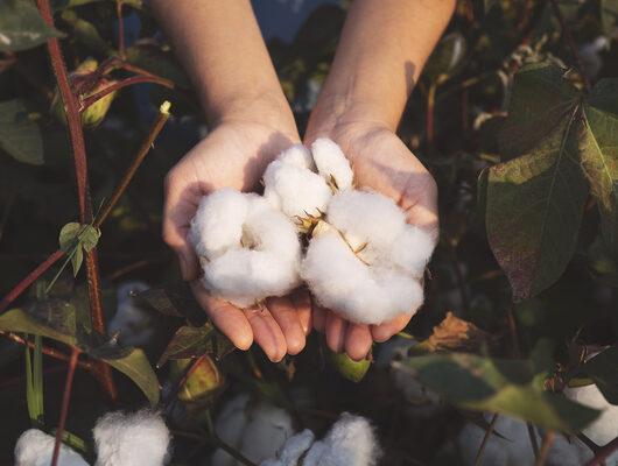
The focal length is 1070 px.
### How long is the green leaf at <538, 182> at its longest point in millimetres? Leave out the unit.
155

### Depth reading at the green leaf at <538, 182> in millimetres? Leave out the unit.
720

